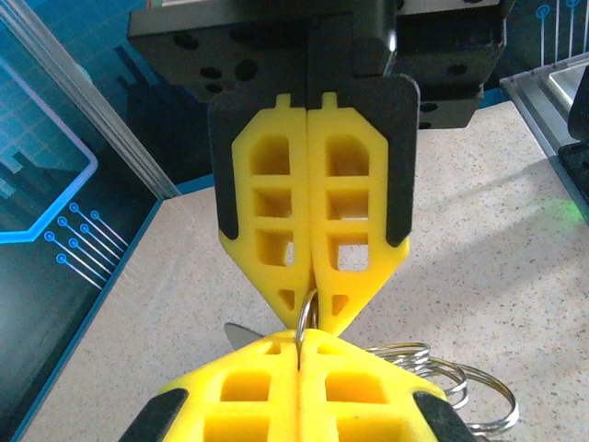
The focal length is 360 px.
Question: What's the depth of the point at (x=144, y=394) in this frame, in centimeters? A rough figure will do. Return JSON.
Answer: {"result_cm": 44}

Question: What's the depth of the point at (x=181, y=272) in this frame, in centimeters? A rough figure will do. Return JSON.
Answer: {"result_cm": 59}

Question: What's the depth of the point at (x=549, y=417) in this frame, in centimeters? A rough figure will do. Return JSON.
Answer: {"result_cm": 26}

